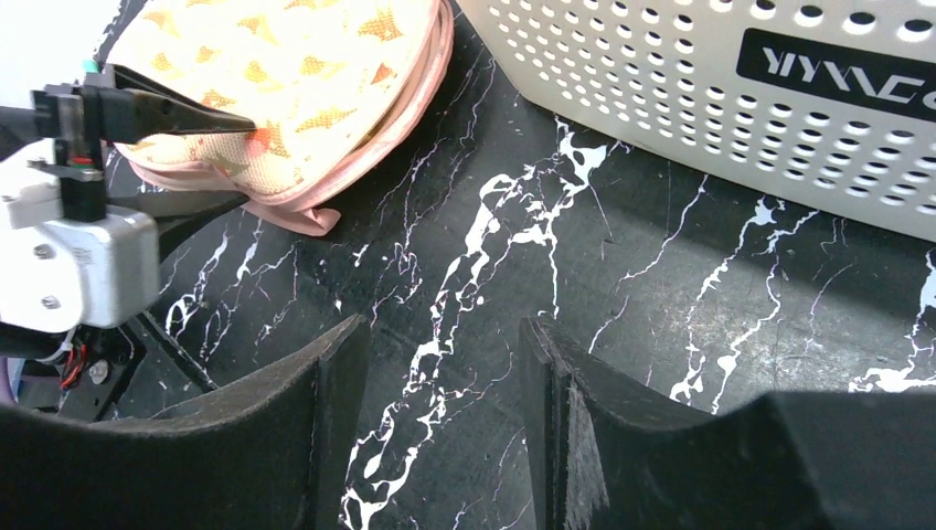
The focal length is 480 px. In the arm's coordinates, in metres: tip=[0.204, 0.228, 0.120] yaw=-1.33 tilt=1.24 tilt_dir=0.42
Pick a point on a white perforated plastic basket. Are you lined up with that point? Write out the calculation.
White perforated plastic basket: pixel (775, 93)
Spot straight below the gripper: (542, 363)
Offset right in the image ≈ 0.103 m
Offset up in the image ≈ 0.063 m
Image right, in the arm's axes = (cos(yaw), sin(yaw)) = (cos(-1.33), sin(-1.33)) = (0.238, -0.971)
Image up, in the arm's axes = (-sin(yaw), cos(yaw)) = (0.971, 0.238)
Move = offset right × image right + offset up × image up = 0.103 × (0.238, -0.971) + 0.063 × (0.971, 0.238) = (0.086, -0.085) m
Target = tip + move = (0.204, 0.228) + (0.086, -0.085) = (0.290, 0.143) m
Length of the move = √(0.086² + (-0.085)²) = 0.121 m
Lined up (within 0.02 m)? 0.121 ≥ 0.02, so no
